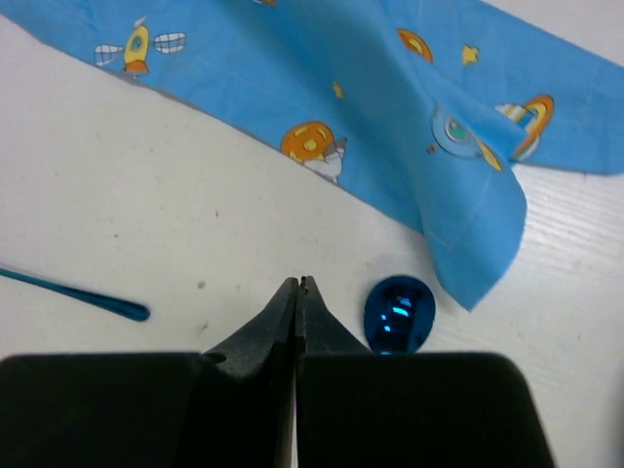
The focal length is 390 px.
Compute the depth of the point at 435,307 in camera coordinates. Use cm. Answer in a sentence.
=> The point at 435,307 lies at roughly 21.3cm from the camera.
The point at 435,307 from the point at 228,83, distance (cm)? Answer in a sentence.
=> The direct distance between the point at 435,307 and the point at 228,83 works out to 19.4cm.
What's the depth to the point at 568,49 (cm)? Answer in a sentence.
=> In camera coordinates, the point at 568,49 has a depth of 23.0cm.
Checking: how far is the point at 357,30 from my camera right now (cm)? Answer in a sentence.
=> The camera sees the point at 357,30 at a depth of 19.2cm.
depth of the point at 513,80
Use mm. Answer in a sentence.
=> From the viewpoint of this photo, the point at 513,80 is 233mm away.
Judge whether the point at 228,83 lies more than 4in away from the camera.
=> Yes.
